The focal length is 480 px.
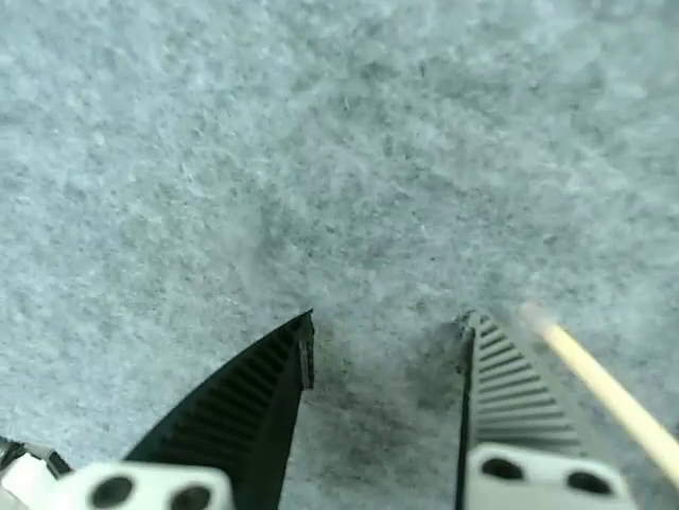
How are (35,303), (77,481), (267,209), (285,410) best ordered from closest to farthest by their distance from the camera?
(77,481)
(285,410)
(267,209)
(35,303)

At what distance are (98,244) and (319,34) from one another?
0.296 feet

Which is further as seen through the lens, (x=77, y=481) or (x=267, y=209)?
(x=267, y=209)

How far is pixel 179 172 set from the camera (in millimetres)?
128

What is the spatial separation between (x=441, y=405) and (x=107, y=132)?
12.3cm

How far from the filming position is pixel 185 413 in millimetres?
92

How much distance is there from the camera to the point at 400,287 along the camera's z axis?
13.2 centimetres

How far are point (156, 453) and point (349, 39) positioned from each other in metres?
0.091

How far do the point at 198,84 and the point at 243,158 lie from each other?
0.79 inches

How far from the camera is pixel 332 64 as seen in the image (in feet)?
0.357

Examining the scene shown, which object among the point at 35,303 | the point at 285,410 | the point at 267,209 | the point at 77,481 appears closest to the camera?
the point at 77,481

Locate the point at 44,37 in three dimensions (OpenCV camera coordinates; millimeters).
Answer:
(-72, -53, 117)

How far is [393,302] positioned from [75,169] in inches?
3.76

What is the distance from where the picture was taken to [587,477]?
7.3 cm

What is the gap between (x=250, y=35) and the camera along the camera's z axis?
10.8 centimetres

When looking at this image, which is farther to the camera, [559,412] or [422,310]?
[422,310]

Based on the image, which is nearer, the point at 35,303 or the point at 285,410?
the point at 285,410

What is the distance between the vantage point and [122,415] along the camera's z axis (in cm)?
18.0

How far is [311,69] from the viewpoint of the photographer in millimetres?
110

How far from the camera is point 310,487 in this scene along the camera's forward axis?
0.178 meters

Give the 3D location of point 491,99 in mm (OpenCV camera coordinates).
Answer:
(34, -34, 107)

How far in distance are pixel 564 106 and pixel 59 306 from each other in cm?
16.0

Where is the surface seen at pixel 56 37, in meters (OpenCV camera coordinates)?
(-0.069, -0.053, 0.116)
